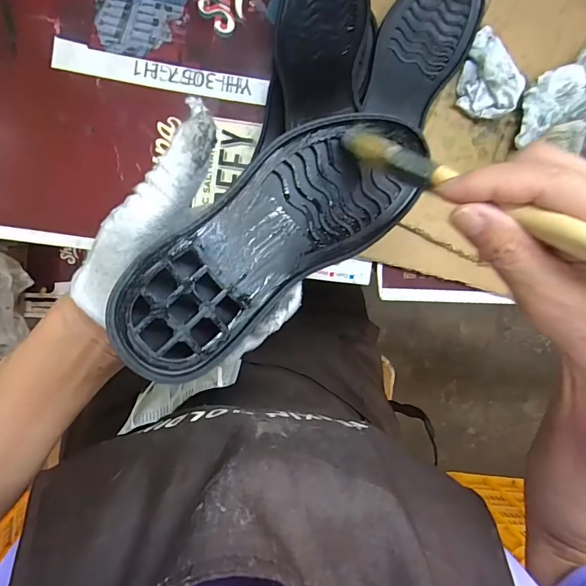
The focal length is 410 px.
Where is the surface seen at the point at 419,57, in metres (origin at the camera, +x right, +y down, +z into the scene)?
(0.110, -0.205, 0.355)

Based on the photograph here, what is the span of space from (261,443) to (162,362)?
5.8 centimetres

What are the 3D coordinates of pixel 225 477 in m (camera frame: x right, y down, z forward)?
(-0.027, 0.073, 0.161)

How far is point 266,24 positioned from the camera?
14.20 inches

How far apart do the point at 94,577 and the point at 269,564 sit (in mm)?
70

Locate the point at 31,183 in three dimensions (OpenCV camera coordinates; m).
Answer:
(-0.226, -0.095, 0.355)

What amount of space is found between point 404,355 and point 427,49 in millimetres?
1021

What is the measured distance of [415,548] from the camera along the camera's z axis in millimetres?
175

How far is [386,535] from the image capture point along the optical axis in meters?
0.177

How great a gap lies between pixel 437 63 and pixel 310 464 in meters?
0.351

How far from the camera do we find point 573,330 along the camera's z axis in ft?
0.619

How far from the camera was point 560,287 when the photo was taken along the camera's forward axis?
0.180m

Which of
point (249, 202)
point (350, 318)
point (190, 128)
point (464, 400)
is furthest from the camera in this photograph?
point (464, 400)

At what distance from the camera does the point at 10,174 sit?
0.350 m

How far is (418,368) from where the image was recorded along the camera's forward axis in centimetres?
126.9

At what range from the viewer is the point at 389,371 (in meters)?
0.628

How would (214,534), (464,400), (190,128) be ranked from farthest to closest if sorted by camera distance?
(464,400) → (190,128) → (214,534)

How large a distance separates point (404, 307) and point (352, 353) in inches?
32.68

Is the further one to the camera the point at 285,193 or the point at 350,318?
the point at 350,318

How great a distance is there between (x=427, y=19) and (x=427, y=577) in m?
0.402

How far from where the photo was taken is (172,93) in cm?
36.0

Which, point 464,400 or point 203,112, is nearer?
point 203,112
